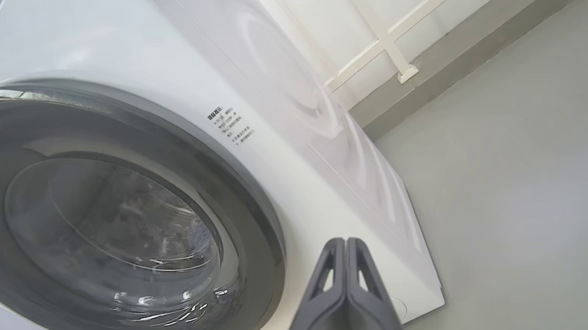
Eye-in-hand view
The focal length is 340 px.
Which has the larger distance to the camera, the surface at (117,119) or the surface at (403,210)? The surface at (403,210).
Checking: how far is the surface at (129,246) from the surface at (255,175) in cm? 30.3 centimeters.
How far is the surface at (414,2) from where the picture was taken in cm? 121.4 centimeters.
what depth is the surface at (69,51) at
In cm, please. 38.1 centimeters.
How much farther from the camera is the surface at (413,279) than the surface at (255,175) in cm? 7.2 centimeters.
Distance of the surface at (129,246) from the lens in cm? 58.4 centimeters.
